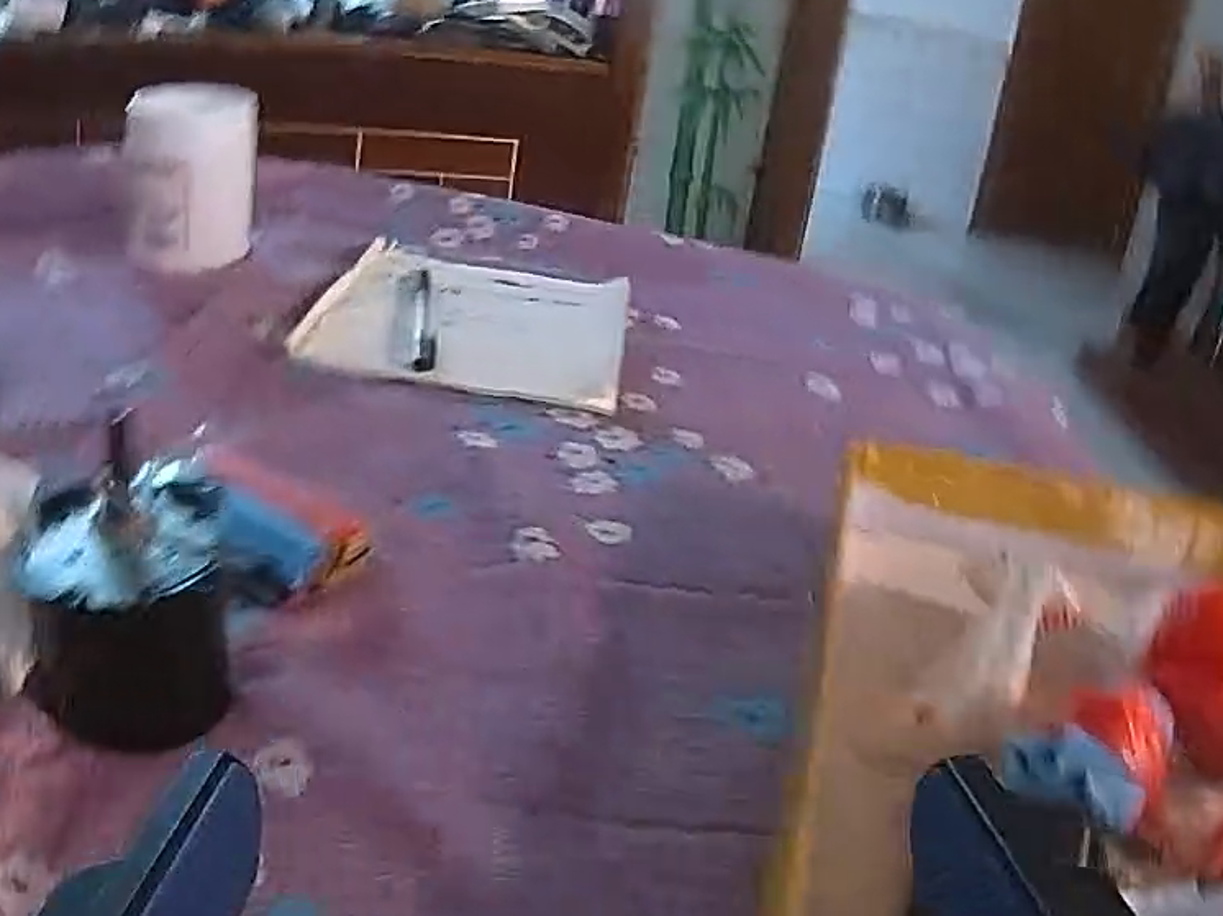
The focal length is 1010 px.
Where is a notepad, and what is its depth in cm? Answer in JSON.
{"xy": [486, 328], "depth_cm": 56.3}
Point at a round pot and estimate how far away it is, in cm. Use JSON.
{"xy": [133, 656], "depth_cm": 24.6}
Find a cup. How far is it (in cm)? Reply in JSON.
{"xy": [190, 181], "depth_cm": 56.8}
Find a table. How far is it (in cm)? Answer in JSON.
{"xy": [535, 541], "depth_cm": 38.3}
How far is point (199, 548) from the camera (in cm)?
26.1
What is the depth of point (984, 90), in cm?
431.6
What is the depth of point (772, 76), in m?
1.356
